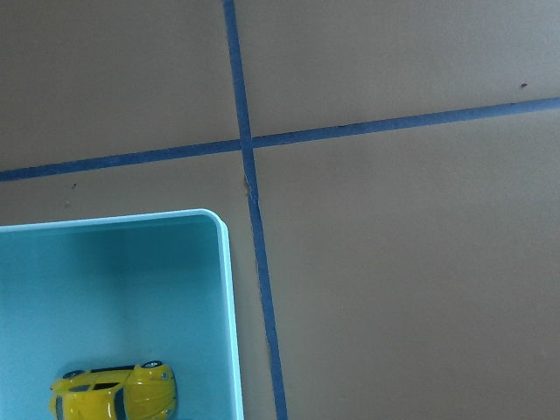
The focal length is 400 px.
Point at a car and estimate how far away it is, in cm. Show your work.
Position in the image: (135, 391)
Opposite edges: (52, 390), (175, 390)
Apparent span = 175 − 52 = 123 px
True span ≈ 10.3 cm
Distance = focal length × true span / apparent span = 400 × 10.3 / 123 = 33.5 cm
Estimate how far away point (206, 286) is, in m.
0.369
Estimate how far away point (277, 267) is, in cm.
37.2
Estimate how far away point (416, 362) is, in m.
0.374
